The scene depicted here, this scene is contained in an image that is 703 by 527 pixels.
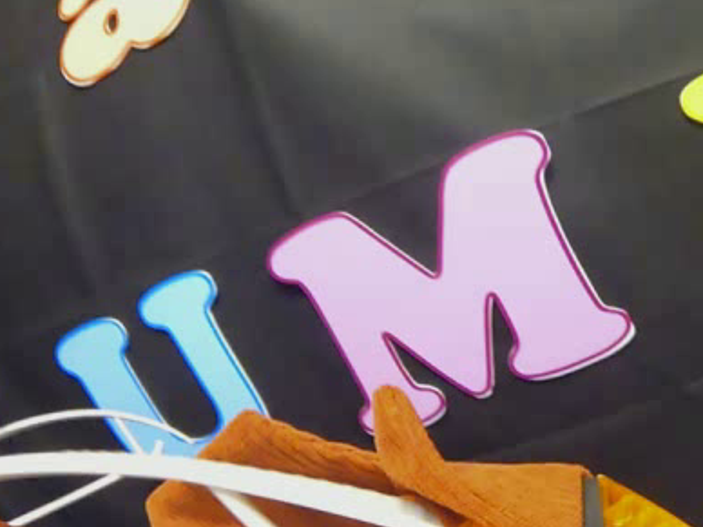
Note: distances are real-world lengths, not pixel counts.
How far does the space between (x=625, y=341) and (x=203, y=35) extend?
2.163ft

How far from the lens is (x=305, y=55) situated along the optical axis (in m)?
0.642

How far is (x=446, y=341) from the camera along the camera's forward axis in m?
0.619

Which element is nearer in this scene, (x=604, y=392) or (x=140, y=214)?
(x=604, y=392)

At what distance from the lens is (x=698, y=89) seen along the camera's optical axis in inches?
20.65

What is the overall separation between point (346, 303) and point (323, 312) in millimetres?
31

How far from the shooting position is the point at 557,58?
1.854ft

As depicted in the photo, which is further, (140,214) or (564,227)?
(140,214)

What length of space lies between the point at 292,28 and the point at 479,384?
1.680ft

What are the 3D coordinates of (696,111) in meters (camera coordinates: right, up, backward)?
(0.368, 0.190, -0.527)

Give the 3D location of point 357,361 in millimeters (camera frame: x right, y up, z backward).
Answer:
(3, -123, -648)

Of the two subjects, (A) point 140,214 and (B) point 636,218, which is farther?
(A) point 140,214

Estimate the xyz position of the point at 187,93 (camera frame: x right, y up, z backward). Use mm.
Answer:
(-221, 228, -689)

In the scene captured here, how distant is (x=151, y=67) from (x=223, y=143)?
0.174 metres

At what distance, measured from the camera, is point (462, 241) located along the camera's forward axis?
1.992 ft

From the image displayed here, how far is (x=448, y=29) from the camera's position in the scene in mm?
595

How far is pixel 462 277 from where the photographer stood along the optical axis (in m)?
0.610

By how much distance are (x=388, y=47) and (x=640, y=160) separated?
1.043 ft

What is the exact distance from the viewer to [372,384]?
0.648 meters

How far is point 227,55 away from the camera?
67.1 cm

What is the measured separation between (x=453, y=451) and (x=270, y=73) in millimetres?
536
